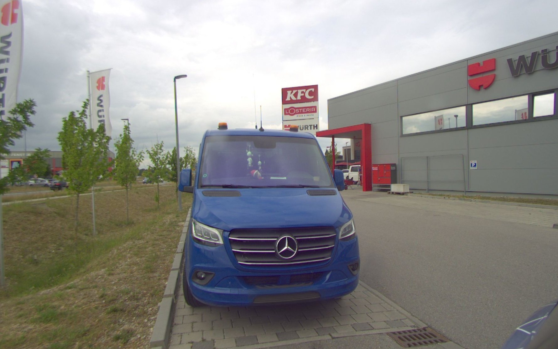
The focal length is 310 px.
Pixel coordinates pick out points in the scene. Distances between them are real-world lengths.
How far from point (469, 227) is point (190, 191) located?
276 inches

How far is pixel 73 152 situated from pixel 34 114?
5392mm

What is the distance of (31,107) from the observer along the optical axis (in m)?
6.78

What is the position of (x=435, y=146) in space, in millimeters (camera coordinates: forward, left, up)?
(17200, -8589, 1489)

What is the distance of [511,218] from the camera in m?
8.77

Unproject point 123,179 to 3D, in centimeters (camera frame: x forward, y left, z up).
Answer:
(1874, 942, -27)

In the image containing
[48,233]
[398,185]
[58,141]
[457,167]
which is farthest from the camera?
[398,185]

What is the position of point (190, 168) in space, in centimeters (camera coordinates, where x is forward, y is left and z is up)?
(404, 116, 7)

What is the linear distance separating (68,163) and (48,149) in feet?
18.0

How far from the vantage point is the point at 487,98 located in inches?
590

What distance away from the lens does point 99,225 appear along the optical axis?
17215 mm

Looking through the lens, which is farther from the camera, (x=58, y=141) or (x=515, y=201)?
(x=58, y=141)

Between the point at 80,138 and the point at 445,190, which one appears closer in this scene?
the point at 80,138

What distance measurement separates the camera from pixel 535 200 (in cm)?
1139

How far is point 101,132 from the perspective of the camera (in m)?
12.8

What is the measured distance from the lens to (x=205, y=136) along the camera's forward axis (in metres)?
4.34

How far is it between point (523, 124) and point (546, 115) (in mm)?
844

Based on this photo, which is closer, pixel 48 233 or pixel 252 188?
pixel 252 188

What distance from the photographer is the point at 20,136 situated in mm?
6740

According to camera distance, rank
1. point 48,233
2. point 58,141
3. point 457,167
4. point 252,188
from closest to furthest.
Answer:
point 252,188, point 58,141, point 48,233, point 457,167

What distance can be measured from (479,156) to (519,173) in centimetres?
184

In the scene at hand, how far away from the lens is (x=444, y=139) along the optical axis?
54.9ft

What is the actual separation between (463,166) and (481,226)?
9.45 meters
